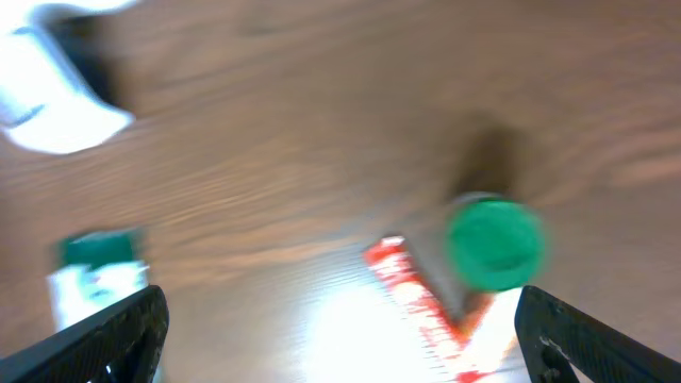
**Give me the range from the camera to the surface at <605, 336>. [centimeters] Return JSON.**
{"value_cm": 6.8}

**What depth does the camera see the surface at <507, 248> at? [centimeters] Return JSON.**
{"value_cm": 23.6}

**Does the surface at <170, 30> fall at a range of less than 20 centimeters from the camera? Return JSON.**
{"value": false}

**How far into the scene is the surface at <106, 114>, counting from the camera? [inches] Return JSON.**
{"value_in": 15.8}

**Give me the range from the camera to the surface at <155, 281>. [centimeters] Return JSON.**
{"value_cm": 41.8}

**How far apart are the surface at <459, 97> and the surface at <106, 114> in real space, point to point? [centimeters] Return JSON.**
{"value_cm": 39.1}

